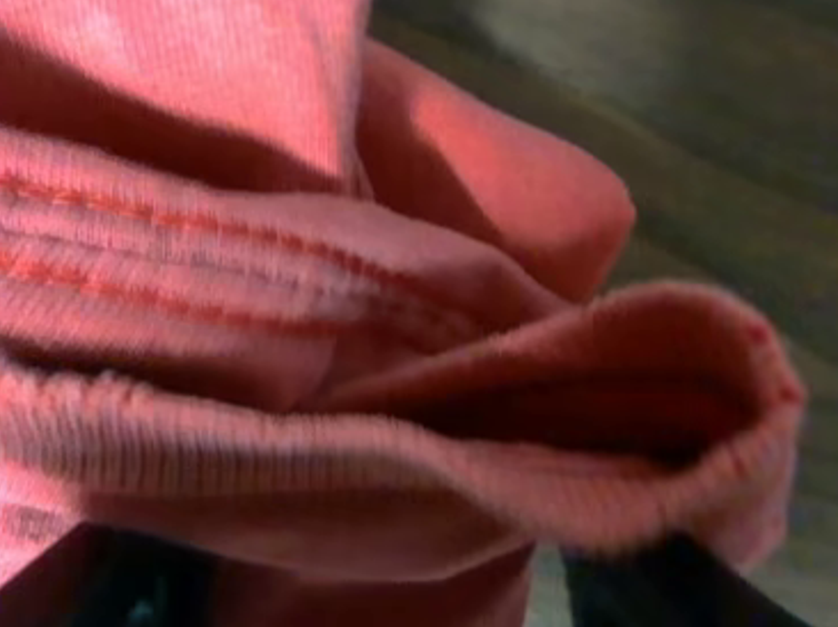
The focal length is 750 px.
Where is the red garment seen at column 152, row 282 left-right relative to the gripper fingers, and how far? Round it.
2 cm left

According to the camera on the gripper, do we move up or down to point at the red garment?
up

